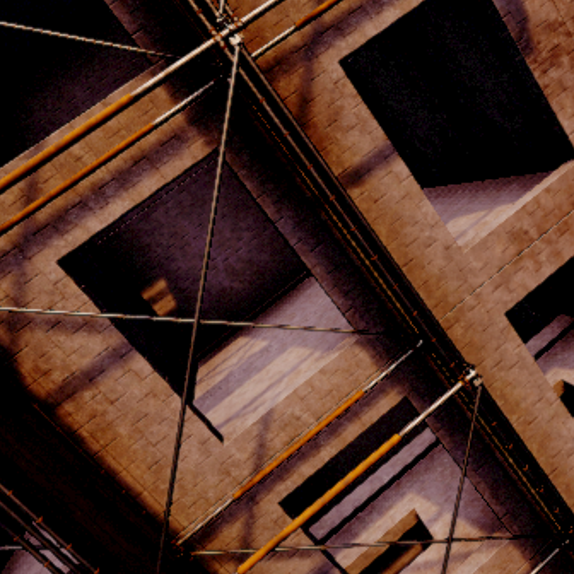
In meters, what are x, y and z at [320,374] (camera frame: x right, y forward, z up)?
(0.46, 7.12, -1.15)

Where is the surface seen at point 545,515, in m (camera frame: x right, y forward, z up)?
(3.81, 7.53, -3.37)

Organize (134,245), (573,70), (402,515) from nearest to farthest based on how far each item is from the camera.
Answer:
(573,70), (402,515), (134,245)

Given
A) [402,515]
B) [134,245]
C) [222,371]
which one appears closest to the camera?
[402,515]

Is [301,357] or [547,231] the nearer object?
[547,231]

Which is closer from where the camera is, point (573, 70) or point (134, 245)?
point (573, 70)

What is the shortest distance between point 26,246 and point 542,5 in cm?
703

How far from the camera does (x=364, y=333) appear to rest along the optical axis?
694 centimetres

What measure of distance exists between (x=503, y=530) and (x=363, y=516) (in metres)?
3.98

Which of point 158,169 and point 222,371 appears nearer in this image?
point 158,169

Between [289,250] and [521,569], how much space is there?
9497 mm

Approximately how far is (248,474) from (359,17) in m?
5.87

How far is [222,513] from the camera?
7.20 metres

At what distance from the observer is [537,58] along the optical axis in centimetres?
693

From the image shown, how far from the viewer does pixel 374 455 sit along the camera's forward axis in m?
5.47

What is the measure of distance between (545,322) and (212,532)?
10118mm

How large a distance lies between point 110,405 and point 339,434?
9.29ft

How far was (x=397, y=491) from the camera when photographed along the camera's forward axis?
1133cm

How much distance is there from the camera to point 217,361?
13.5 m

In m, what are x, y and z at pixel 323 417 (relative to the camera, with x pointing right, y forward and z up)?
(0.51, 7.20, -1.72)

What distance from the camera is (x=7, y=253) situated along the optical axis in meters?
6.54

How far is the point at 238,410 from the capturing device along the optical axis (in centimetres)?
924

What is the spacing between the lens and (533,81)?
704 cm
